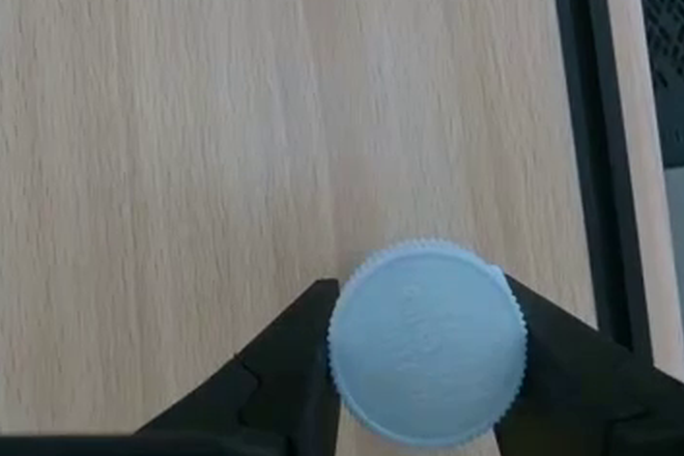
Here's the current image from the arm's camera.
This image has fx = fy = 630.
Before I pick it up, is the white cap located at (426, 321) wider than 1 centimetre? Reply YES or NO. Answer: YES
